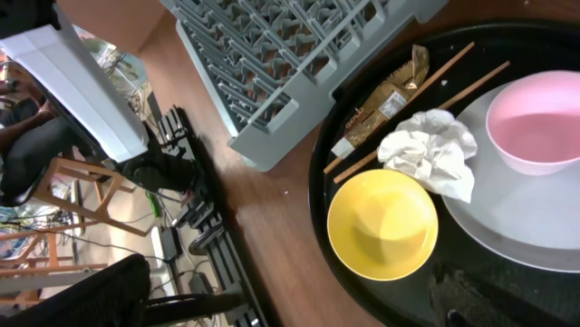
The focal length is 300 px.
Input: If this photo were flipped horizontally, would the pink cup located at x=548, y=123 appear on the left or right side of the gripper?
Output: Left
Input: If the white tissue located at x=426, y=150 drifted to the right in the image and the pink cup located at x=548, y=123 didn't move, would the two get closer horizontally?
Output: Yes
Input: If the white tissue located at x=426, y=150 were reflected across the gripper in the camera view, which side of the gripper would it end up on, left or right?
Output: Left
